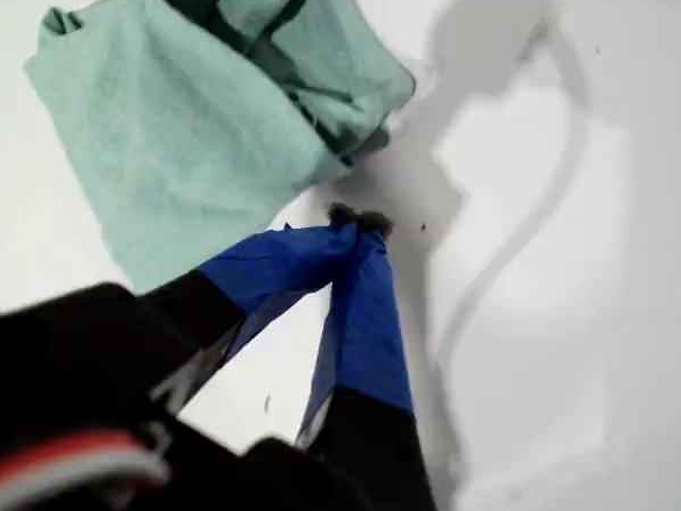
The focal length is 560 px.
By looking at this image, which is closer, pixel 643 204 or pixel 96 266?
pixel 643 204

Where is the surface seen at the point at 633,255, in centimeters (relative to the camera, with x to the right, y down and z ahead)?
(13.1, 0.0, 25.2)

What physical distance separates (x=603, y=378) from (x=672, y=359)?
31 mm

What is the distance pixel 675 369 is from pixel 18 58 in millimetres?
397

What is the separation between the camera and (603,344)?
0.265 metres

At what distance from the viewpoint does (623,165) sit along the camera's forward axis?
0.246m

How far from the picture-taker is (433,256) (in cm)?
28.3

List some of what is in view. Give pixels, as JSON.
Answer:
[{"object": "tshirt", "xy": [199, 136]}]

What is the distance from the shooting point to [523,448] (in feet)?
0.974

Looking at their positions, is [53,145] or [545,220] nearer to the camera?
[545,220]

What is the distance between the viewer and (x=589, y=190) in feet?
0.826

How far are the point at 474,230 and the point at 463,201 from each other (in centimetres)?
1.7

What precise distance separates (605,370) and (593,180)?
9.1 cm

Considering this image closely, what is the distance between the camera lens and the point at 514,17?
0.804 feet

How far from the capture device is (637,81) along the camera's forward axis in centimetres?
23.8

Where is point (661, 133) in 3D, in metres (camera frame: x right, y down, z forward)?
(0.136, -0.052, 0.239)

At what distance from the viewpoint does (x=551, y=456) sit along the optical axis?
28.6 cm
